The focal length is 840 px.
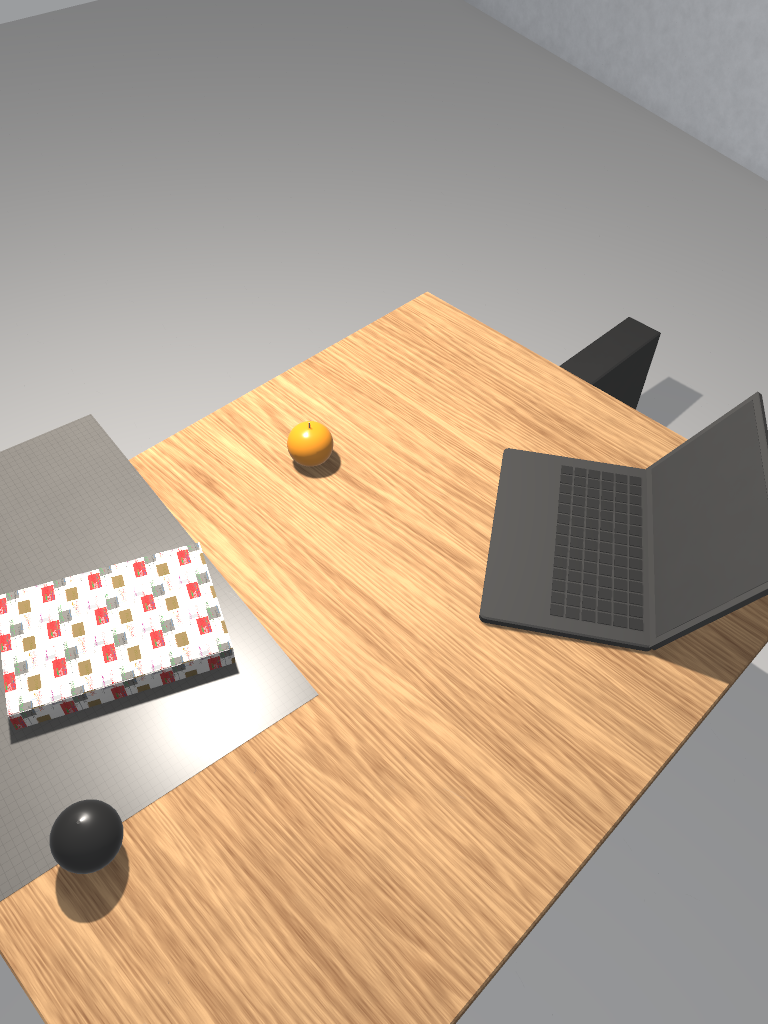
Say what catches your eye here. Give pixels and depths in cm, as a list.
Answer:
- ball (86, 836): 77.3 cm

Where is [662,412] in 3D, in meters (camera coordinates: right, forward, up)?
(0.874, 2.641, 0.312)

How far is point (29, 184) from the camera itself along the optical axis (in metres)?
3.503

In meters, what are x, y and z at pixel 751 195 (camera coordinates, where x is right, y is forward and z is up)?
(1.581, 3.619, 1.361)

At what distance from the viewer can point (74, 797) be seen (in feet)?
2.828

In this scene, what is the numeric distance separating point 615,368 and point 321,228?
64.11 inches

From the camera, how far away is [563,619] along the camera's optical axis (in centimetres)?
101.5

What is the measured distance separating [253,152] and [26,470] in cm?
301.3

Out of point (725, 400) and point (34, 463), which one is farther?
point (725, 400)

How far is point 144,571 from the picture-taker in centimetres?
102.1

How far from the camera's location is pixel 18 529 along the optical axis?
1.100 metres

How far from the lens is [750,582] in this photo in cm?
90.5

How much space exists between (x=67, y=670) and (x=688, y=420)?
218.1 cm

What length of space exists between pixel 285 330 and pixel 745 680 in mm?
1799

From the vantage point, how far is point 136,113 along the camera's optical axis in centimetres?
399.3

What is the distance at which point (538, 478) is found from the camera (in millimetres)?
1175

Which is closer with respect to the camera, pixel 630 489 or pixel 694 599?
pixel 694 599

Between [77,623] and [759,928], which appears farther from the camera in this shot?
[759,928]
